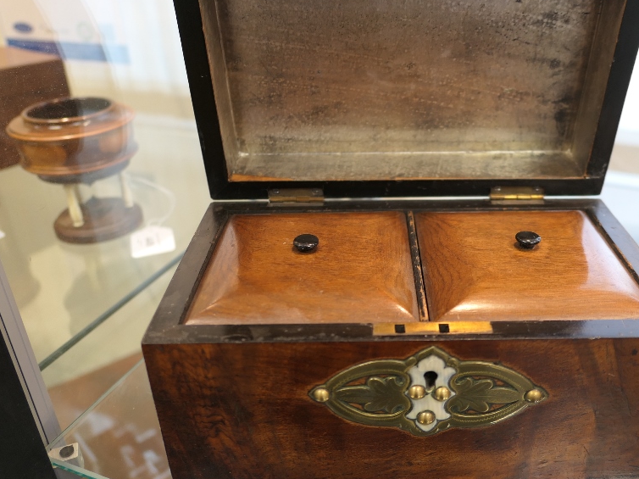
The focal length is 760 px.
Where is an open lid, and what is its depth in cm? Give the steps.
Position in the image: (408, 69)
Endpoints: (190, 72), (630, 65)
Size in pixels = √((630 - 190)² + (72 - 65)²) = 440 px
Real size ≈ 22.3 cm
Depth = focal length · real size / size in pixels = 760 · 22.3 / 440 = 38.5 cm
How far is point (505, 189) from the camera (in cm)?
39.3
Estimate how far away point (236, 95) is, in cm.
39.2
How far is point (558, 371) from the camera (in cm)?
30.1
